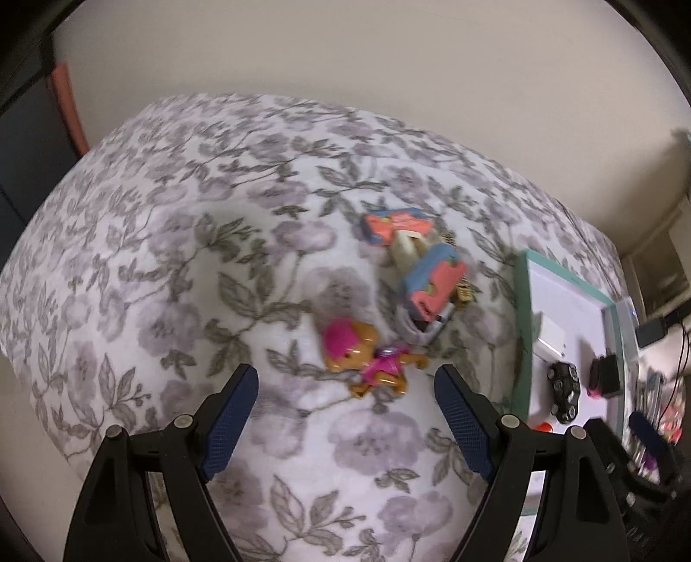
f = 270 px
Prompt: Which object lies further away from the lens, the point at (308, 280) or the point at (220, 456)?
1. the point at (220, 456)
2. the point at (308, 280)
Response: 2

Prompt: Which object lies further away from the lens, the point at (446, 123) or the point at (425, 299)?
1. the point at (446, 123)
2. the point at (425, 299)
Response: 1

Prompt: Which object lies further away from the lens, the point at (325, 177) or the point at (385, 326)?
1. the point at (325, 177)
2. the point at (385, 326)
Response: 1

Prompt: Next, the distance between the point at (325, 177) and the point at (220, 456).
1. 15.2 centimeters
2. 7.3 centimeters
3. 66.0 centimeters
4. 31.7 centimeters
Response: 4

Prompt: How far is the point at (210, 247) from me, looking through this camera?
1. 36.4 centimeters
2. 24.7 centimeters
Response: 2

Prompt: Find the distance between the point at (425, 299) and the point at (446, 123).
1. 7.7 centimeters
2. 13.2 centimeters
3. 22.8 centimeters
4. 39.3 centimeters
Response: 4

Prompt: Straight-line distance, the point at (308, 280) to the point at (385, 326)?
1. 5.0 centimeters
2. 3.1 centimeters
3. 8.1 centimeters
4. 1.9 centimeters
Response: 3

